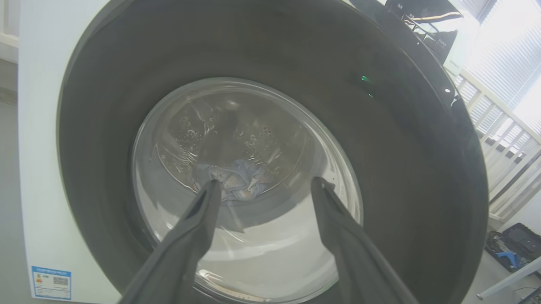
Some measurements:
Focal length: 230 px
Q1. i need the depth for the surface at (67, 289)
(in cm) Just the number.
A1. 43.6

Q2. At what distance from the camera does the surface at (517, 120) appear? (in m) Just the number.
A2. 1.469

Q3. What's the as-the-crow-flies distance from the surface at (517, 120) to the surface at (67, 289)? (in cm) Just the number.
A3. 243.6

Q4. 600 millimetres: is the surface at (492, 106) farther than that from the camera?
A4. yes

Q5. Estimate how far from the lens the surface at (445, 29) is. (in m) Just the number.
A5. 0.334

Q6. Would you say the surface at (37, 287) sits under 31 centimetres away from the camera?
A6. no

